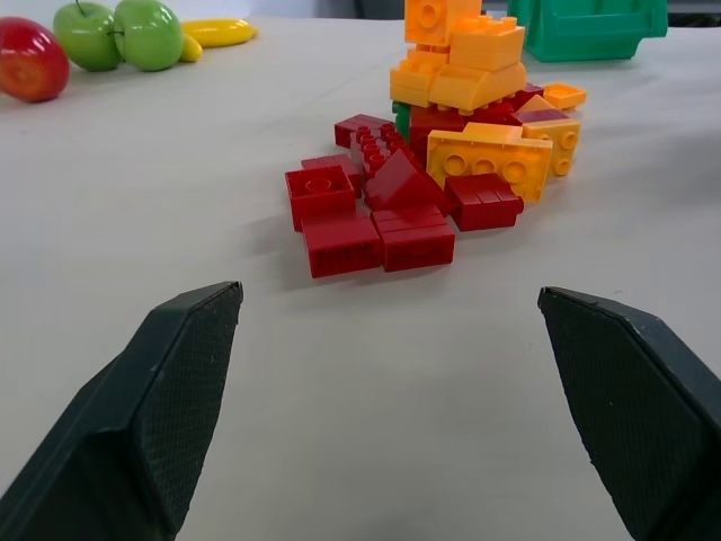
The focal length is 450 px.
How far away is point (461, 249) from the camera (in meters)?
0.229

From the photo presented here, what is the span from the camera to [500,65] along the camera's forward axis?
0.850 feet

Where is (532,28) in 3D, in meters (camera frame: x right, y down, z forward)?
(0.201, -0.284, 0.512)

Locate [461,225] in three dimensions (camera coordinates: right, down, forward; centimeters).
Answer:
(5.4, -2.4, 23.5)

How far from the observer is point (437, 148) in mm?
252

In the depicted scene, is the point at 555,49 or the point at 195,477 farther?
the point at 555,49

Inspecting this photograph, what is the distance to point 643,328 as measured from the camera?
0.072 metres

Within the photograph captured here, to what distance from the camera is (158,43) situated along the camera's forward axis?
51.1cm

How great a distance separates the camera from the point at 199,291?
0.093 m

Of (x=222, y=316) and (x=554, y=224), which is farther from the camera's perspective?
(x=554, y=224)

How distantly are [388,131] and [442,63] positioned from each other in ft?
0.169

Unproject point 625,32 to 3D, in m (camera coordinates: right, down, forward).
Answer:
(0.286, -0.258, 0.471)

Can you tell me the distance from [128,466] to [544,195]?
264 millimetres

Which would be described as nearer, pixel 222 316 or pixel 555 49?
pixel 222 316

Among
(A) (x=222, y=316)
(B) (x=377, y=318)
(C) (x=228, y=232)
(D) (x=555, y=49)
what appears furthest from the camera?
(D) (x=555, y=49)

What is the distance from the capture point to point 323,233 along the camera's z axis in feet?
0.694

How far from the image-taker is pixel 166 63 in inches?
21.26

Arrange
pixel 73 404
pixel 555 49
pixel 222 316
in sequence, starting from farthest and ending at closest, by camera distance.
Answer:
1. pixel 555 49
2. pixel 222 316
3. pixel 73 404

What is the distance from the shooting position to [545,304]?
4.01 inches

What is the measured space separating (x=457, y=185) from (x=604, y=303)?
168 mm

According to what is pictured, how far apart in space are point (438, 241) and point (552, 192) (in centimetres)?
11.0

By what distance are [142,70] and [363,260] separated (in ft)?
1.638

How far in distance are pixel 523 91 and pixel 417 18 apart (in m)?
0.090
